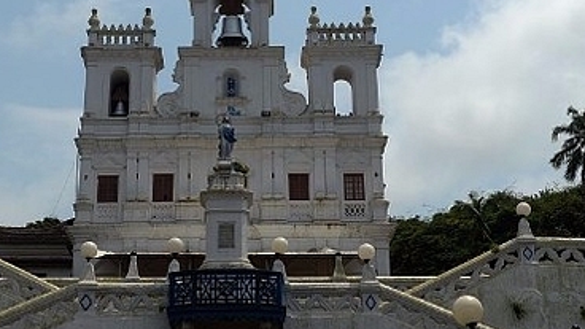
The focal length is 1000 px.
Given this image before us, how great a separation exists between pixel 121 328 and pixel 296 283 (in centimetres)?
419

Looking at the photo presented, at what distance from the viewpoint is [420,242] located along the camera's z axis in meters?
51.3

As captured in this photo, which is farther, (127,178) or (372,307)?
(127,178)

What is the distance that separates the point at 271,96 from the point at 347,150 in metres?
4.07

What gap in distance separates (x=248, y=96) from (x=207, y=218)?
61.5 ft

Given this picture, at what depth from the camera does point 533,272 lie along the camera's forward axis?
26.0 meters

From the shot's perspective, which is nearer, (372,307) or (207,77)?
(372,307)

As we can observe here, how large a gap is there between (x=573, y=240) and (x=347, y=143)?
54.8 ft

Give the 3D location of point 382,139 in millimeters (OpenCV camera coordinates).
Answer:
(3726, -1067, 42008)

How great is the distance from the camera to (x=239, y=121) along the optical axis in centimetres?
4229

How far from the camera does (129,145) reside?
4166 centimetres

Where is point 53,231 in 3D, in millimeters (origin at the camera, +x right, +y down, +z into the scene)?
(-11089, 3108, 45793)

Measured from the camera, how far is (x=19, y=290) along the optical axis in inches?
974

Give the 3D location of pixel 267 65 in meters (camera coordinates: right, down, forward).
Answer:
(-1.07, -4.30, 43.49)

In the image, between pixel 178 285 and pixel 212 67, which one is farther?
pixel 212 67

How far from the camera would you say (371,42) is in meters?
44.1

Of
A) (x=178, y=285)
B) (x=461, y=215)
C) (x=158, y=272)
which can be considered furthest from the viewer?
(x=461, y=215)

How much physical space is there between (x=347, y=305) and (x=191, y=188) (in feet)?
62.0

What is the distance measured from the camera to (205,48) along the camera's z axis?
142ft

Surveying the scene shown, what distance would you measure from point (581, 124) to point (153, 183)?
108 feet

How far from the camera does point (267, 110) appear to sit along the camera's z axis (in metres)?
42.8

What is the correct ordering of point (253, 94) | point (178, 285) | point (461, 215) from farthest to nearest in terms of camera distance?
point (461, 215), point (253, 94), point (178, 285)

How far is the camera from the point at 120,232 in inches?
1565
